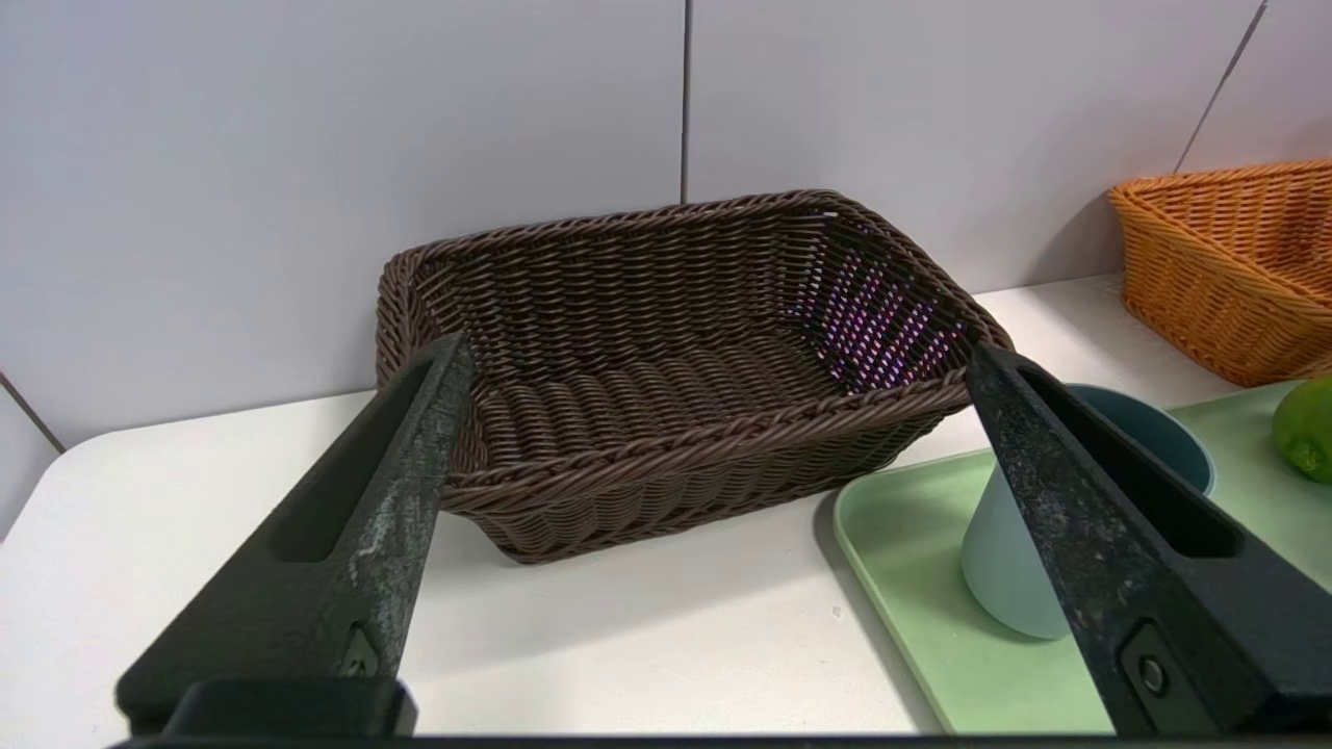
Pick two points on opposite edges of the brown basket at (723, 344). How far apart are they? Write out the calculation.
Physical size ~ 19.0 cm
Opposite edges: (660, 209), (729, 516)
Apparent size = sqrt((729 - 660)**2 + (516 - 209)**2) = 315 px
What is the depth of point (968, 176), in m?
0.470
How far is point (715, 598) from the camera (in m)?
0.330
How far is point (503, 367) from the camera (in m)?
0.429
